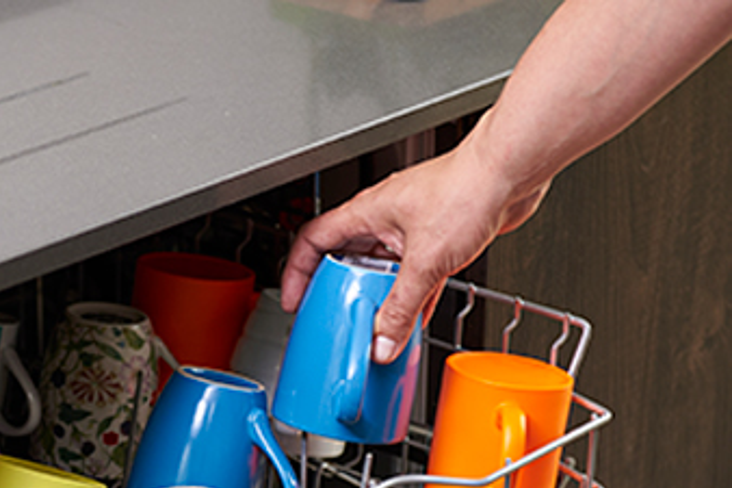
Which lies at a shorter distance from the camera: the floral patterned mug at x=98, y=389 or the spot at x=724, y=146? floral patterned mug at x=98, y=389
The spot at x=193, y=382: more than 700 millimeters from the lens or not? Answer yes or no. Yes.
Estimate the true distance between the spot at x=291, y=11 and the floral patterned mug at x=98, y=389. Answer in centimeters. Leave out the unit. 26.4
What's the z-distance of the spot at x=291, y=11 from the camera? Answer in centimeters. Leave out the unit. 133.8
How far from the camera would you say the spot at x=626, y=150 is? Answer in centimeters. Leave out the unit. 153.9
